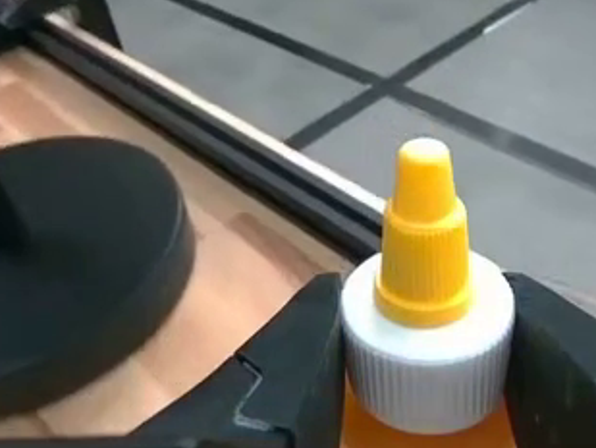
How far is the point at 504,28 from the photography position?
2.147 metres

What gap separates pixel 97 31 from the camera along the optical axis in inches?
20.56

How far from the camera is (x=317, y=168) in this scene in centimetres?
32.8

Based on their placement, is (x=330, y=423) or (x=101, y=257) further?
(x=101, y=257)

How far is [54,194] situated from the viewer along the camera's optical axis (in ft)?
1.025

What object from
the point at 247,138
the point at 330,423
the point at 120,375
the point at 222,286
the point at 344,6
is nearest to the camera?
the point at 330,423

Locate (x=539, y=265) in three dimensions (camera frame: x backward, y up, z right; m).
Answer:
(-1.371, -0.094, 0.548)

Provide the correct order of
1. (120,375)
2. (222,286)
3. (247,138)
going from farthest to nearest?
(247,138) → (222,286) → (120,375)

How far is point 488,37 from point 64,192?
2053 mm

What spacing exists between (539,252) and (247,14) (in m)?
1.554

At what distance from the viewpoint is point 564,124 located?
1.711 m

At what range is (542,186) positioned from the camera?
5.086ft

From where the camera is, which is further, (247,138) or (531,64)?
(531,64)

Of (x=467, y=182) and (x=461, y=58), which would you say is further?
(x=461, y=58)

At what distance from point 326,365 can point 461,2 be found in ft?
8.118

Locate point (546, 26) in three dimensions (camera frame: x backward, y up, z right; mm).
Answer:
(-2125, 708, 890)

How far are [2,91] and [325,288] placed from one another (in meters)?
0.416

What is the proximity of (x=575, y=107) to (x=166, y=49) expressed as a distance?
56.09 inches

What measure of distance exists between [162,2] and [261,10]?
17.38 inches

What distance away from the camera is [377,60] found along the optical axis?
6.816 feet

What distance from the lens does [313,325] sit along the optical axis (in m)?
0.084

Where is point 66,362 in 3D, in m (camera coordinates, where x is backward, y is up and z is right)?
(-0.252, -0.052, -0.087)

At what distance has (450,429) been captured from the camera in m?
0.089
